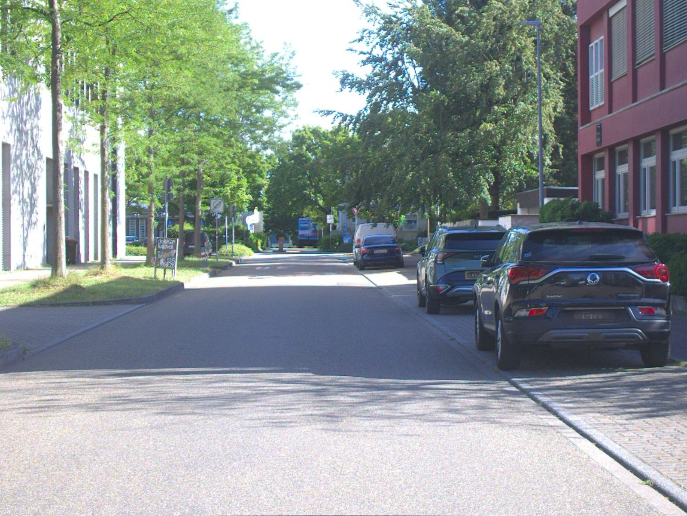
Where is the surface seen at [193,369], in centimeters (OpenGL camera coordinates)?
(-166, -122, -1623)

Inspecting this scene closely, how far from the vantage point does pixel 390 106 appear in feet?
193

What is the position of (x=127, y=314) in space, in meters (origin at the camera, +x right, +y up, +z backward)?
(-4.06, -1.05, -27.60)

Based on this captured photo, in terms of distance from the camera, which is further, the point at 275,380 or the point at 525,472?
the point at 275,380

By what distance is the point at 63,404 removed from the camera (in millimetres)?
13131

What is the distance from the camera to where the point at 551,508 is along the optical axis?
323 inches

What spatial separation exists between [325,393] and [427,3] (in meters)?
44.9

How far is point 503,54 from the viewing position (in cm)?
5653

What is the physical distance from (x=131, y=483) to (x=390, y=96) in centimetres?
4940

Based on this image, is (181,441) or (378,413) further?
(378,413)

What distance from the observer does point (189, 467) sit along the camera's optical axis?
9.48 metres

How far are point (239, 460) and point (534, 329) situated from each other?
20.5 ft

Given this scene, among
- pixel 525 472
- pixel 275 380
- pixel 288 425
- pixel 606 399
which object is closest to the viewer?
pixel 525 472

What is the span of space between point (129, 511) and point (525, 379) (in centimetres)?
807

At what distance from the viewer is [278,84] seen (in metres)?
64.7

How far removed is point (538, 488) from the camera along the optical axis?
29.0 ft

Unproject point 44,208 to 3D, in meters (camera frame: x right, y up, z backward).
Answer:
(-10.99, 1.80, -53.92)

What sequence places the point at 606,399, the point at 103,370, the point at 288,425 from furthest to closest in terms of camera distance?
the point at 103,370 > the point at 606,399 > the point at 288,425

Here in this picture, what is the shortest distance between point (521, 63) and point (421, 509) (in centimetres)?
5091

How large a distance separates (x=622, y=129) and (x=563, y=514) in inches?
1242

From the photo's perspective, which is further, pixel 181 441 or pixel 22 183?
pixel 22 183

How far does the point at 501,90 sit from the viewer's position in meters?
56.0

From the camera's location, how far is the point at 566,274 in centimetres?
1539
